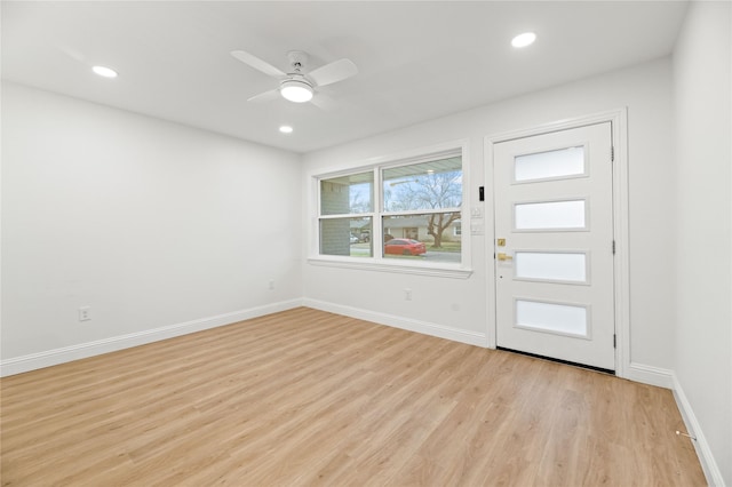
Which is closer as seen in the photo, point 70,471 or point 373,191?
point 70,471

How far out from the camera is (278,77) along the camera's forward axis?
7.21 ft

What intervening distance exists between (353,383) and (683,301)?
2.43 m

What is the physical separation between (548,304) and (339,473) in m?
2.38

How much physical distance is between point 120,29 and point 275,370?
2824 mm

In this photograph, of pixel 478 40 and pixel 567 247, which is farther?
pixel 567 247

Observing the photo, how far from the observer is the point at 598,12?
1876 mm

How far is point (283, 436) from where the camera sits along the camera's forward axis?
1.84m

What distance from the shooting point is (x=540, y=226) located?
2898mm

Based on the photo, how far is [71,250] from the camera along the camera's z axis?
3.01 m

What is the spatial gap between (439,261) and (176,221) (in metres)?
3.34

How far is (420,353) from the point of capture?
3.10 metres

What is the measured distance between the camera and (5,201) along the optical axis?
2.66m

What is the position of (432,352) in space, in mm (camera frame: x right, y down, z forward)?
(697, 1137, 3125)

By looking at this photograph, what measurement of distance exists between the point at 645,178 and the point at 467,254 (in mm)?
1601

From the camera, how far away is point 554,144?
281 cm

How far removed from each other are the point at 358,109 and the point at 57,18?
235 cm

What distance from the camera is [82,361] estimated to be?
2967mm

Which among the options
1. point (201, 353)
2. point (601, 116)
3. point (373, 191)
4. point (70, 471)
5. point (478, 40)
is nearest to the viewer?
point (70, 471)

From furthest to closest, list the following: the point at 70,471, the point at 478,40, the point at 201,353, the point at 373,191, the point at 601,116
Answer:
the point at 373,191 > the point at 201,353 > the point at 601,116 > the point at 478,40 > the point at 70,471

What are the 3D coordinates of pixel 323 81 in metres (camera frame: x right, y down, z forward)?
(-0.32, -1.22, 2.27)

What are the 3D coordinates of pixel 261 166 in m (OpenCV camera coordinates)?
(-1.61, -1.19, 4.63)

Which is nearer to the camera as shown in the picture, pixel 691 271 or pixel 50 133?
pixel 691 271
